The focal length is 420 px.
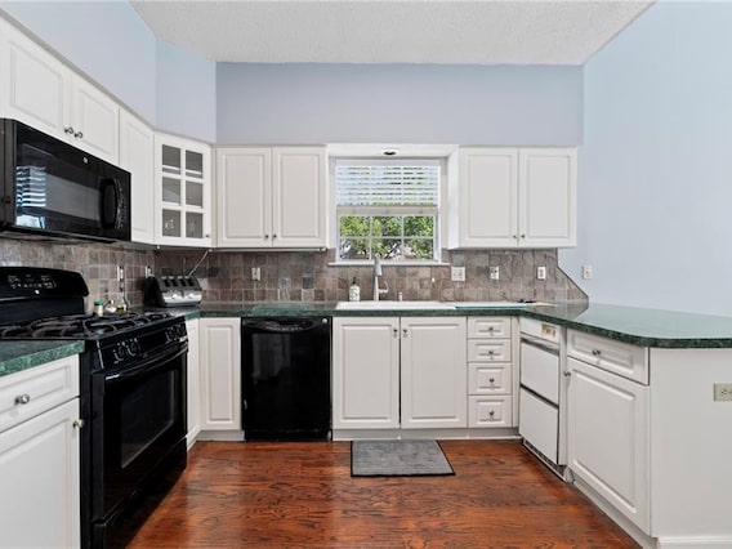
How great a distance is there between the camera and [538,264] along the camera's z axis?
3548 millimetres

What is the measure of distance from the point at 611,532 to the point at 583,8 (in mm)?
2903

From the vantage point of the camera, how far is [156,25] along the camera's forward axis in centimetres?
268

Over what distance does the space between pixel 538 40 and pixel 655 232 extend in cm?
196

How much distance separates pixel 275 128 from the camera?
316 centimetres

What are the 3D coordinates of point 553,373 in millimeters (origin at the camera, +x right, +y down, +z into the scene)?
(1079, 569, 2442)

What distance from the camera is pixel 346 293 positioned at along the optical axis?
11.5 ft

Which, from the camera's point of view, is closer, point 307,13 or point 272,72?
point 307,13

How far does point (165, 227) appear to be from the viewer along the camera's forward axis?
2.89m

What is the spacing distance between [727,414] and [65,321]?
2.85m

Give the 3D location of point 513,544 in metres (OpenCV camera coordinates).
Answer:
(0.64, 1.17, 1.83)

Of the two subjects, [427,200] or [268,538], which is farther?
[427,200]

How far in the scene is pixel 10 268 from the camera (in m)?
1.85

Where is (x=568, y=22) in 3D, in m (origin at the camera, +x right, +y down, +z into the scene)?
(1.31, -1.64, 2.75)

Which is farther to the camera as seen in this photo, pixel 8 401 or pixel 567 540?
pixel 567 540

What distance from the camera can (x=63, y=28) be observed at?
1880 mm

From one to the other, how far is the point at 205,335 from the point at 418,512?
68.0 inches

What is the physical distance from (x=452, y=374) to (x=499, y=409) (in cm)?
41

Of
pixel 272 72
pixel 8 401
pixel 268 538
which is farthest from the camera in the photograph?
pixel 272 72

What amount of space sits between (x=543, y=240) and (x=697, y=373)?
169 centimetres

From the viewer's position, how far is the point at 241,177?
313 centimetres

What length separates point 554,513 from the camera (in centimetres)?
206

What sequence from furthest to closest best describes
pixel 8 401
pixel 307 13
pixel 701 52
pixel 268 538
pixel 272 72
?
pixel 701 52, pixel 272 72, pixel 307 13, pixel 268 538, pixel 8 401
